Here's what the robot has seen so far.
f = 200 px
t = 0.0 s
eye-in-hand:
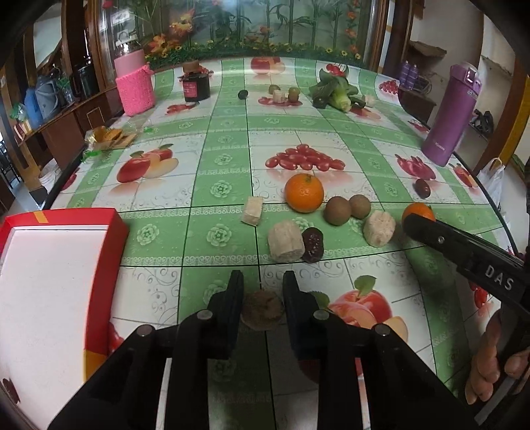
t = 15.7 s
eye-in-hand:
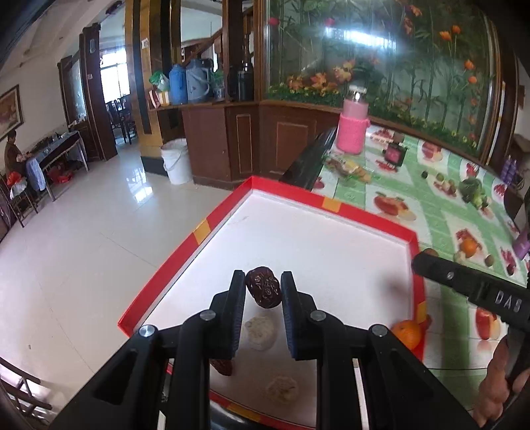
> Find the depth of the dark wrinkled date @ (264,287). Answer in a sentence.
From where the picture was taken, the dark wrinkled date @ (264,287) is about 12 cm away.
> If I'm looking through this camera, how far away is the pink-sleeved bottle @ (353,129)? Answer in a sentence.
From the viewpoint of this photo, the pink-sleeved bottle @ (353,129) is 45 cm away.
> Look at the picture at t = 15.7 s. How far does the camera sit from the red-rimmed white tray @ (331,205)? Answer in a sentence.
The z-distance from the camera to the red-rimmed white tray @ (331,205) is 27 cm.
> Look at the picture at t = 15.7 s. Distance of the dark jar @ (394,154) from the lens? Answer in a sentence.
In camera coordinates, the dark jar @ (394,154) has a depth of 45 cm.
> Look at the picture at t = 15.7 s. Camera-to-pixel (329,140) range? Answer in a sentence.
Pixel (329,140) appears at a camera distance of 55 cm.
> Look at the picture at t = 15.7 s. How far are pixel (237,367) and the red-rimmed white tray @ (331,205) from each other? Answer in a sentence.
The estimated distance from the red-rimmed white tray @ (331,205) to pixel (237,367) is 23 cm.
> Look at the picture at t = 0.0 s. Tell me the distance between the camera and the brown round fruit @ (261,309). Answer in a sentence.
From where the picture was taken, the brown round fruit @ (261,309) is about 11 cm away.
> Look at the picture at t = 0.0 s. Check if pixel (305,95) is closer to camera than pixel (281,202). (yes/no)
no
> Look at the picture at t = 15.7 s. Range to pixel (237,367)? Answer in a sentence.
Pixel (237,367) lies at roughly 14 cm from the camera.
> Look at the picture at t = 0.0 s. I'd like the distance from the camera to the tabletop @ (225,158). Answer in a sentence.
The tabletop @ (225,158) appears at a camera distance of 22 cm.
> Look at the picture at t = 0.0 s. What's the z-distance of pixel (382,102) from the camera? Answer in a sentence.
Pixel (382,102) appears at a camera distance of 44 cm.
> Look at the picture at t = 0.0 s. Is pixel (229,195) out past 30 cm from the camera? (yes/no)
no
